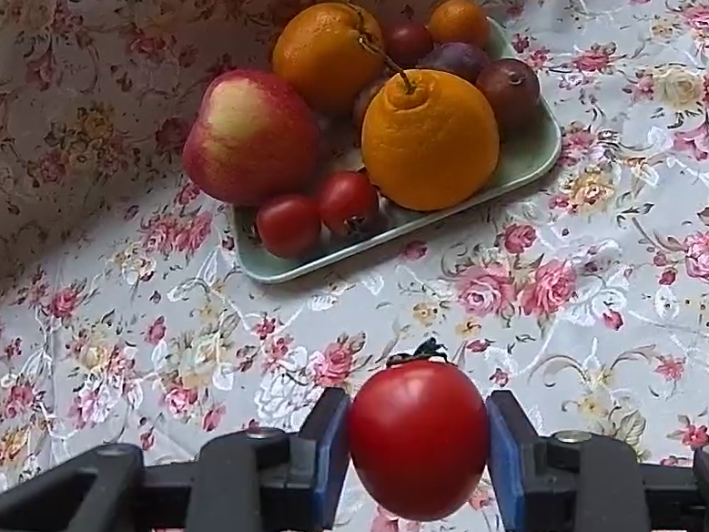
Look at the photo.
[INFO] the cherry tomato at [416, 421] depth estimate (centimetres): 12.0
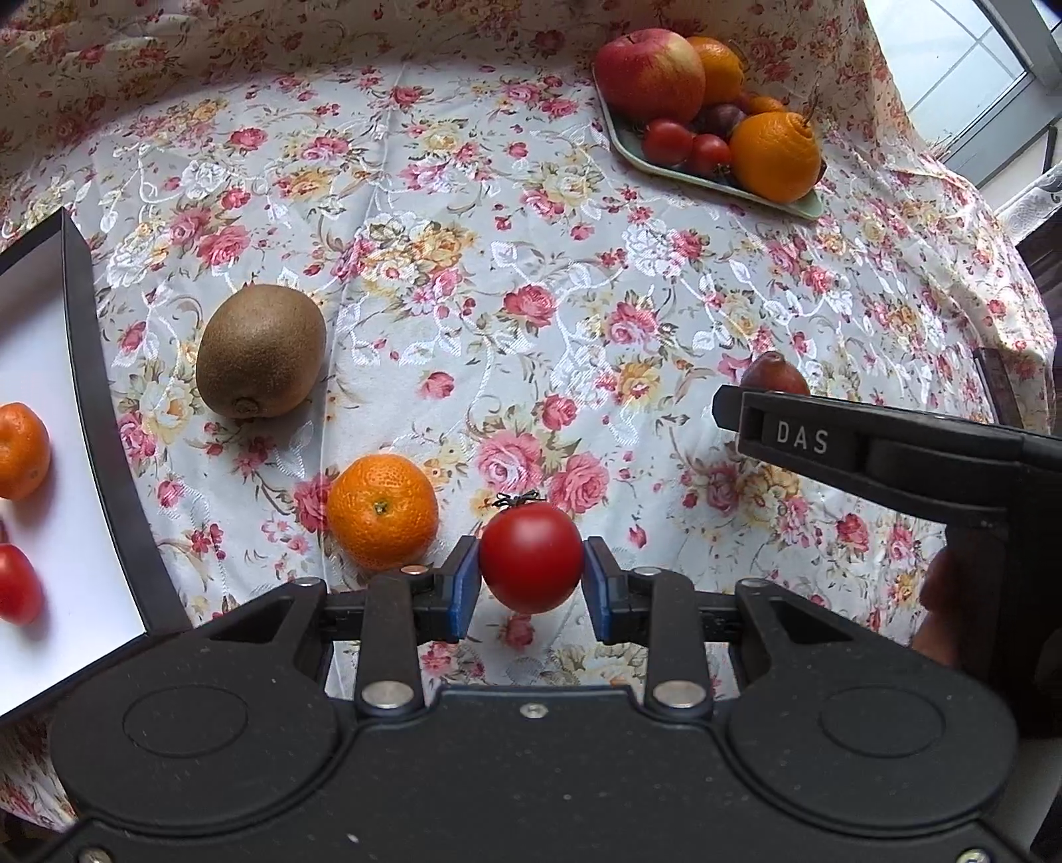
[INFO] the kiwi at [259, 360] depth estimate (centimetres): 15.2
